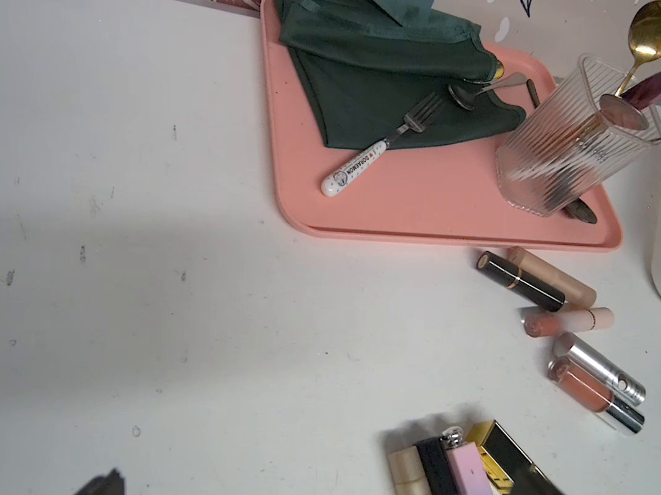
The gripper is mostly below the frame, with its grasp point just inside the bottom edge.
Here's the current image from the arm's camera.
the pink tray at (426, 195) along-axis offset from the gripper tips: 12 in
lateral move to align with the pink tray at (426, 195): right: 4 in
